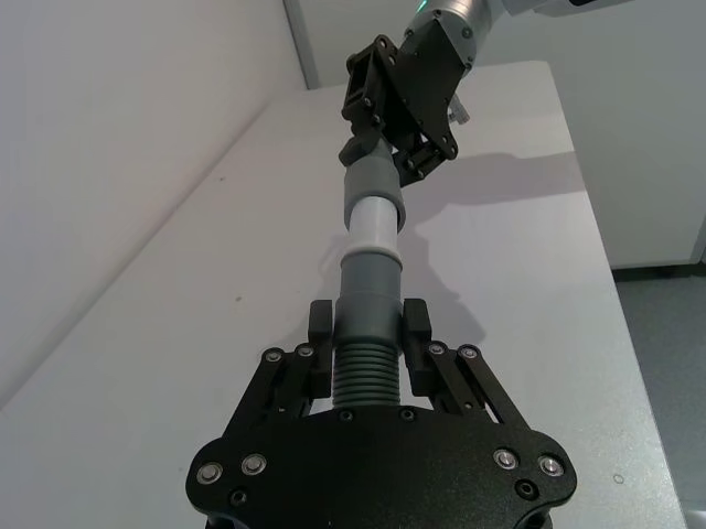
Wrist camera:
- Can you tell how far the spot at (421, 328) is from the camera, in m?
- Roughly 0.168 m from the viewpoint.
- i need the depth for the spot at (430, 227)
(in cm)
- The spot at (430, 227) sits about 43.6 cm away.
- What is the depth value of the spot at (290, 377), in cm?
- 15.1 cm from the camera.
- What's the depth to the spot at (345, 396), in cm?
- That's 15.6 cm.
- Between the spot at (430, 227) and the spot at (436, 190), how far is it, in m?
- The distance is about 0.071 m.
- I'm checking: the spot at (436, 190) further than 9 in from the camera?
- yes
